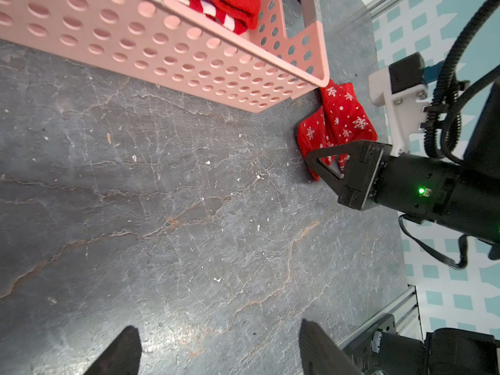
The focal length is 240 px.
(1) Along the direction of approach, how far does the pink perforated basket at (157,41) lie ahead of the tips? Answer in mm. Number only.
Solution: 115
(2) Aligning with the pink perforated basket. Lateral correction? Vertical correction? Answer in mm.
Solution: left 39; up 107
